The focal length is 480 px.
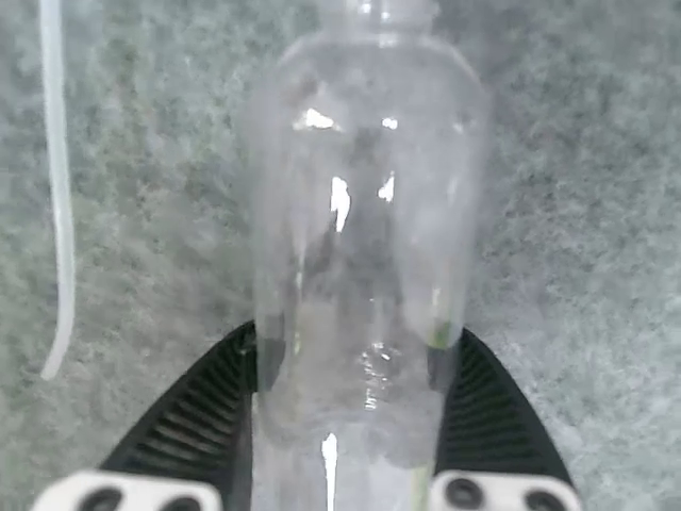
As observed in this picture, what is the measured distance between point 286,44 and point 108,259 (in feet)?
0.21

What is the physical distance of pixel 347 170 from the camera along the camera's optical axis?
102 millimetres

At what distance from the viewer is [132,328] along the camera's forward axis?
0.401ft

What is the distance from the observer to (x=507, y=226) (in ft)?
0.38

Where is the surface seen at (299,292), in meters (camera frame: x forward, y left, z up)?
(0.113, 0.012, -0.008)

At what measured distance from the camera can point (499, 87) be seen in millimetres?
104

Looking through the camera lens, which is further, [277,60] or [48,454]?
[48,454]

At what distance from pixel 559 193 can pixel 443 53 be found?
0.142 ft

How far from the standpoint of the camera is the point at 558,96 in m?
0.11

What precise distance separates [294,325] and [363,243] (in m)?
0.03

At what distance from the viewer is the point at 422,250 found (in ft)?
0.36

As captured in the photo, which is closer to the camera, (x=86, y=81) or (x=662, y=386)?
(x=86, y=81)

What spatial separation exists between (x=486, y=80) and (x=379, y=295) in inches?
2.09

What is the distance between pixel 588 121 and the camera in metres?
0.11

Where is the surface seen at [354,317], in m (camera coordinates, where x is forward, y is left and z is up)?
(0.115, -0.001, -0.015)

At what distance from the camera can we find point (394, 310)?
11.5 cm

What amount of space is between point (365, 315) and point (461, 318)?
0.03 m

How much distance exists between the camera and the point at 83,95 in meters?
0.10

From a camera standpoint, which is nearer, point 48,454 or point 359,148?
point 359,148

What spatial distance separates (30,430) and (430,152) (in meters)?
0.13

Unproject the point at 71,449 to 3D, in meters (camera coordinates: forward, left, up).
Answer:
(0.136, 0.079, -0.055)
